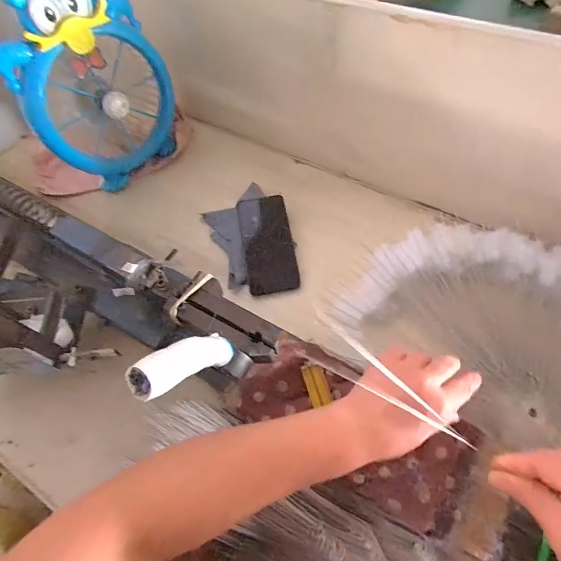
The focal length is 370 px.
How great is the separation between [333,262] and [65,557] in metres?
0.426

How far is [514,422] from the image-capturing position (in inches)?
16.98

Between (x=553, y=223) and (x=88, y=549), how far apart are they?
24.34 inches

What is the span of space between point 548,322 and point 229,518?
1.431ft

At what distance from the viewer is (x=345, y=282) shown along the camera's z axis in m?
0.531

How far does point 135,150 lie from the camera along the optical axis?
711mm

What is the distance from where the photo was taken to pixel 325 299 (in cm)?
52.4

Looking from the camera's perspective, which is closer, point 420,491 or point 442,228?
point 420,491

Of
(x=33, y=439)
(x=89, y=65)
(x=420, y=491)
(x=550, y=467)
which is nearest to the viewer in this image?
(x=550, y=467)

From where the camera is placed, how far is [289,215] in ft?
2.004

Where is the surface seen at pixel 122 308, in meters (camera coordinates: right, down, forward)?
(-0.229, 0.039, 0.549)

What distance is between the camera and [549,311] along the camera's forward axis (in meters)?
0.461

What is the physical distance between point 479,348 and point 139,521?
416mm

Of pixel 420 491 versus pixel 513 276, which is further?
pixel 513 276

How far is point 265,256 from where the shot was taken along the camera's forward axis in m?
0.557

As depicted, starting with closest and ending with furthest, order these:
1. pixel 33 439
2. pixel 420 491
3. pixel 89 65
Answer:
pixel 420 491, pixel 33 439, pixel 89 65

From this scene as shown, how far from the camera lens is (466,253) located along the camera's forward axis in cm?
49.6

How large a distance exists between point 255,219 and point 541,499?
0.473m

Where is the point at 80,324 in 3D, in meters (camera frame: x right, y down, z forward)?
(-0.259, 0.056, 0.493)

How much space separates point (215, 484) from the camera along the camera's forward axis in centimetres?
27.8

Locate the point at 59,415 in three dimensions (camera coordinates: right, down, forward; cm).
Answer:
(-27.3, 16.7, 47.7)

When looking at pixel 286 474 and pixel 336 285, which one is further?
pixel 336 285

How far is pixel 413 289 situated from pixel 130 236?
43.3 centimetres
